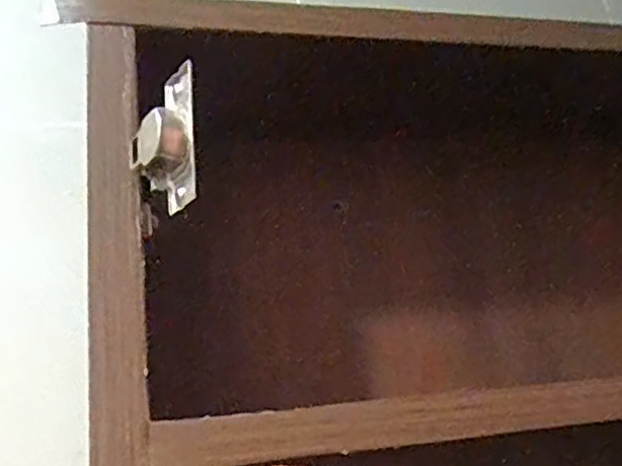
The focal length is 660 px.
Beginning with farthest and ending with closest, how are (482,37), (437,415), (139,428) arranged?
(482,37) > (437,415) > (139,428)

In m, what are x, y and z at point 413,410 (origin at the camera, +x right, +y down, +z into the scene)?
(0.046, 0.080, 0.295)

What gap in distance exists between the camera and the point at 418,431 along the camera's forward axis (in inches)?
11.48

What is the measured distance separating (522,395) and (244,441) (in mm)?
130

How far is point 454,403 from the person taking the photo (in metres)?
0.30

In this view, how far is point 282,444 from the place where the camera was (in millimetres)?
276

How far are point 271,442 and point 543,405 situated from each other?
0.422 feet

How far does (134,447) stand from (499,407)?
0.532 feet

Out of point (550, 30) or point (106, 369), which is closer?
point (106, 369)

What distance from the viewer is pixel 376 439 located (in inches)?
11.25

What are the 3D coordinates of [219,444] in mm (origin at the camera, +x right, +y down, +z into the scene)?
(-38, 88, 274)

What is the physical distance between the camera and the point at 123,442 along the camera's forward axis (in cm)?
26.4

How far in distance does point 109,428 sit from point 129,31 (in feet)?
0.60

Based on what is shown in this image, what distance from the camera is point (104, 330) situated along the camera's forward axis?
0.907ft

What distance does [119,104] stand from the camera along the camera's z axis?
0.31 metres

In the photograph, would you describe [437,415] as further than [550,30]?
No

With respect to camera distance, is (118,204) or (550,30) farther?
(550,30)

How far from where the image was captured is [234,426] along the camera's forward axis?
0.28 m

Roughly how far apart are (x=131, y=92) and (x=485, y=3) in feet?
2.26

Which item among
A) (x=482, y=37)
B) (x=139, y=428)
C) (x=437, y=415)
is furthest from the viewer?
(x=482, y=37)

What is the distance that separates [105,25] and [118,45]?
12 millimetres

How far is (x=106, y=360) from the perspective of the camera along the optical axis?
0.27m

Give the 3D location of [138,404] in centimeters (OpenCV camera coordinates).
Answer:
(-7.1, 7.0, 27.0)
